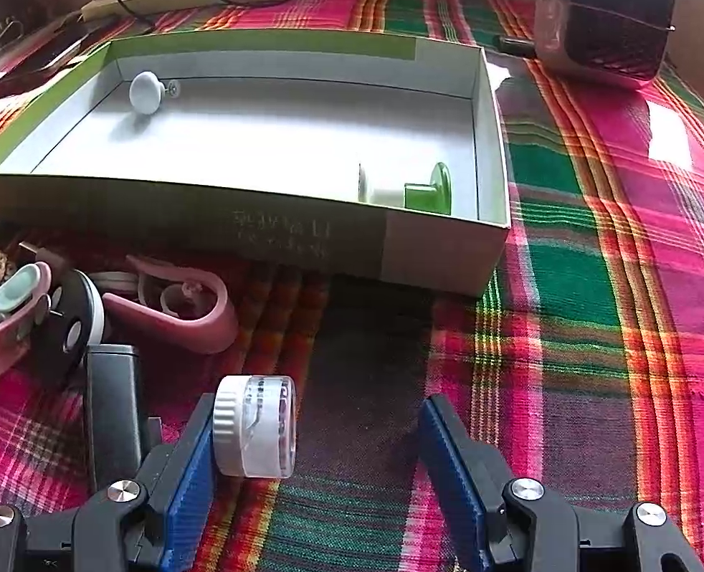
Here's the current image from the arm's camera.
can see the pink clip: yes
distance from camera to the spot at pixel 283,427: 4.0 inches
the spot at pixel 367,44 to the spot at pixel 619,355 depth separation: 3.2 inches
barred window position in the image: can't see any barred window
